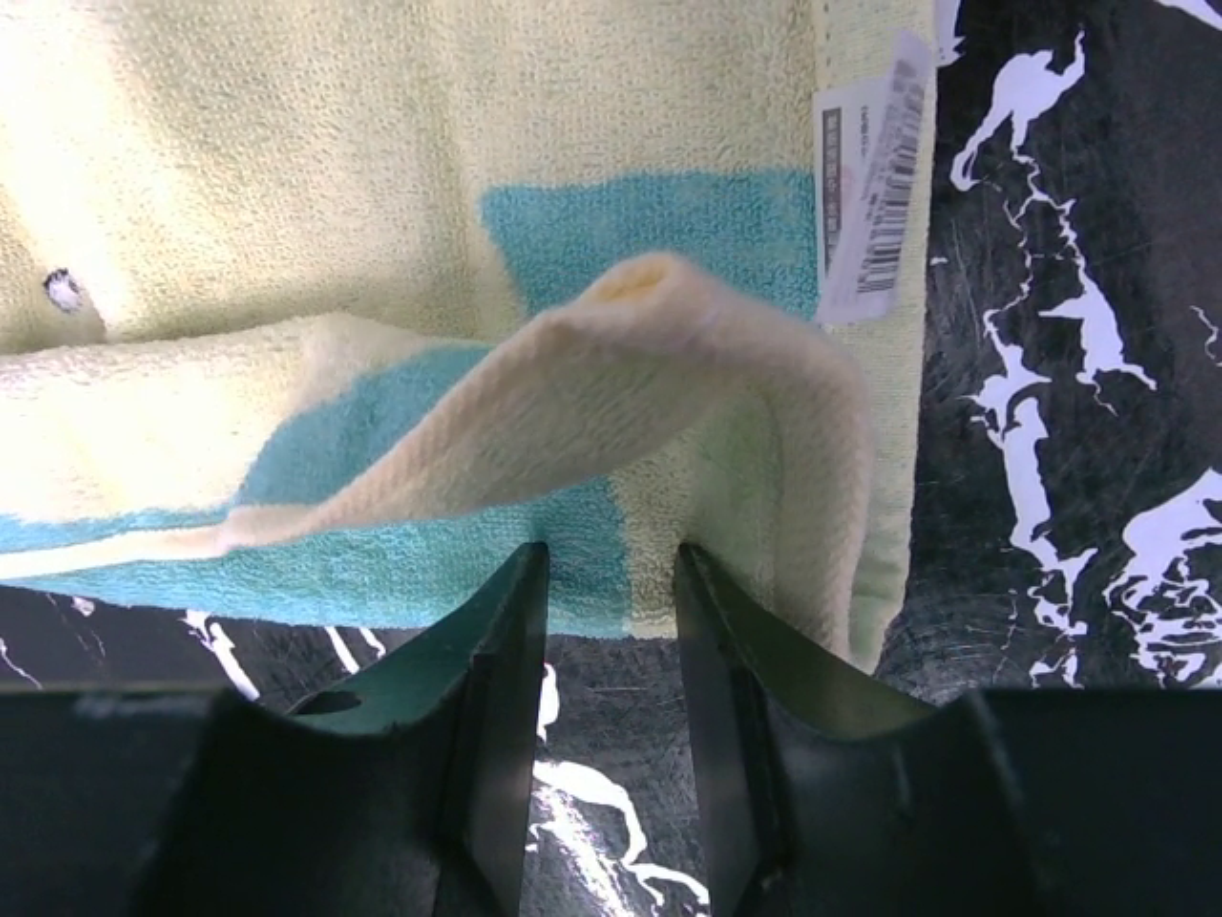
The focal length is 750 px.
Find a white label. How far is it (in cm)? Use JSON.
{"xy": [867, 123], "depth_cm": 11.3}
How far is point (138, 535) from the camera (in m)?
0.16
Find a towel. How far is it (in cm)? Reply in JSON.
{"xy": [388, 295], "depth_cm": 14.4}
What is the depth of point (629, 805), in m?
0.18
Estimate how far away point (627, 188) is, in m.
0.13
